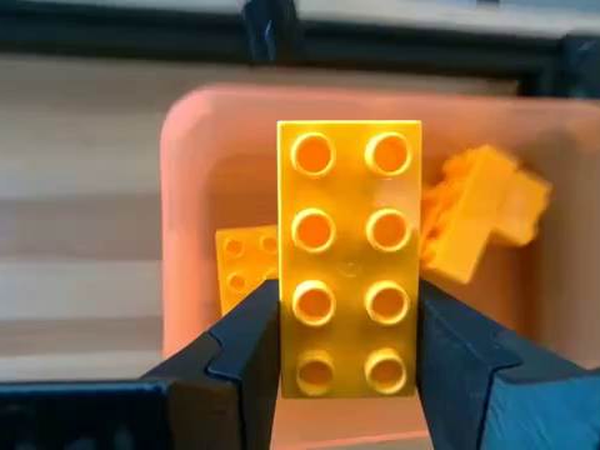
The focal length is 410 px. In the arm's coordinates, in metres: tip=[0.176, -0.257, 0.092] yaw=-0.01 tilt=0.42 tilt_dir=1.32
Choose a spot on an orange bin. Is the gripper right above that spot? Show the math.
Orange bin: pixel (555, 286)
Going straight down, the gripper lands at: (343, 294)
Offset right in the picture ≈ 0.131 m
Offset up in the picture ≈ -0.009 m
Picture right, in the arm's axes = (cos(yaw), sin(yaw)) = (cos(-0.01), sin(-0.01)) = (1.000, -0.010)
Picture up, in the arm's axes = (-sin(yaw), cos(yaw)) = (0.010, 1.000)
Move = offset right × picture right + offset up × picture up = 0.131 × (1.000, -0.010) + (-0.009) × (0.010, 1.000) = (0.131, -0.010) m
New position = tip + move = (0.176, -0.257) + (0.131, -0.010) = (0.307, -0.267) m
Length of the move = √(0.131² + (-0.010)²) = 0.131 m
Lined up (within 0.02 m)? 0.131 ≥ 0.02, so no
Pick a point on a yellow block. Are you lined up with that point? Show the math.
Yellow block: pixel (350, 161)
Going straight down, the gripper lands at: (343, 294)
Offset right in the picture ≈ -0.003 m
Offset up in the picture ≈ 0.031 m
Picture right, in the arm's axes = (cos(yaw), sin(yaw)) = (cos(-0.01), sin(-0.01)) = (1.000, -0.010)
Picture up, in the arm's axes = (-sin(yaw), cos(yaw)) = (0.010, 1.000)
Move = offset right × picture right + offset up × picture up = -0.003 × (1.000, -0.010) + 0.031 × (0.010, 1.000) = (-0.003, 0.031) m
New position = tip + move = (0.176, -0.257) + (-0.003, 0.031) = (0.173, -0.226) m
Length of the move = √((-0.003)² + 0.031²) = 0.031 m
Lined up (within 0.02 m)? 0.031 ≥ 0.02, so no
